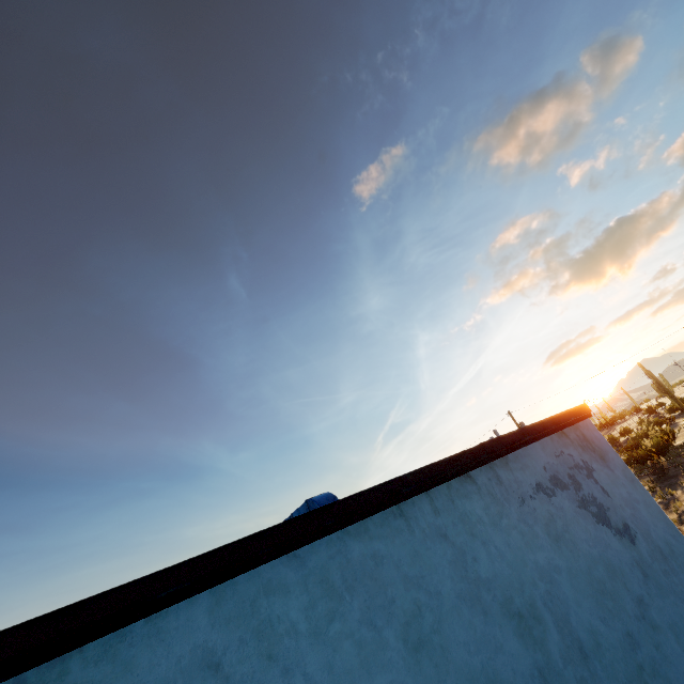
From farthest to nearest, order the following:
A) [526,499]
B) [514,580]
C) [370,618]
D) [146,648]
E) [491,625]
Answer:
[526,499], [514,580], [491,625], [370,618], [146,648]

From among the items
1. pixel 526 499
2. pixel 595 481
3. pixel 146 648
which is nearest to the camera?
pixel 146 648

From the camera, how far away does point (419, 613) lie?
330 cm

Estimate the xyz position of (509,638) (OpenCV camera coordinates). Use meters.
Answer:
(1.70, 3.02, 3.48)

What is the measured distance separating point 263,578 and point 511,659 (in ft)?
8.55

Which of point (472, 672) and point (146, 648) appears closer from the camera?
point (146, 648)

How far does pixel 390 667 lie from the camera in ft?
9.71

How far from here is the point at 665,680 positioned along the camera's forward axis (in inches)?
151

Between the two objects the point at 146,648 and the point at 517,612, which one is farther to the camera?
the point at 517,612

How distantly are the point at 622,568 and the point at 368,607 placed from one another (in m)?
3.83

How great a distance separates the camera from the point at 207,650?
2.60 meters

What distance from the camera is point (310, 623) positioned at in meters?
2.93

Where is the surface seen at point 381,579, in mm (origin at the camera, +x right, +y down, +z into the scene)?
(383, 2333, 3355)

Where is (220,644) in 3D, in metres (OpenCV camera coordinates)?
(-0.94, 2.34, 2.64)

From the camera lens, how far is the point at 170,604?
2.63 metres

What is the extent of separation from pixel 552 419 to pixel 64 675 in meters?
6.54

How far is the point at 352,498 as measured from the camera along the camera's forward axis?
3652 millimetres

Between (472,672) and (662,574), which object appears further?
(662,574)

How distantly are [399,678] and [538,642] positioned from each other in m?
1.69

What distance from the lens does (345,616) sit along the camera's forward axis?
3.06m

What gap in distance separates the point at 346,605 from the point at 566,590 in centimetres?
284

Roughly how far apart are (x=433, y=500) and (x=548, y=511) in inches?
73.8

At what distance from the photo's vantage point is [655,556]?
4938 millimetres
